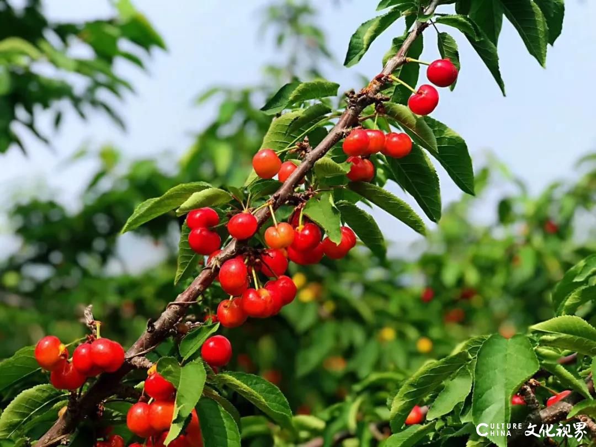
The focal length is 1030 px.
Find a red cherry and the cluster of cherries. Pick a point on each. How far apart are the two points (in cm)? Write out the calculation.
Red cherry: pixel (67, 377), depth ≈ 54.0 cm
Cluster of cherries: pixel (80, 362), depth ≈ 52.6 cm
Offset across the image ≈ 1.4 cm
Depth offset = 54.0 − 52.6 = 1.4 cm
Straight-line distance = √(offset across the image² + depth offset²) = √(1.4² + 1.4²) = 2.0 cm
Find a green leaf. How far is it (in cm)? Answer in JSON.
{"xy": [163, 204], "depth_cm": 56.7}
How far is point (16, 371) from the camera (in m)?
0.579
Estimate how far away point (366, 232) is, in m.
0.598
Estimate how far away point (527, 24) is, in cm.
62.5
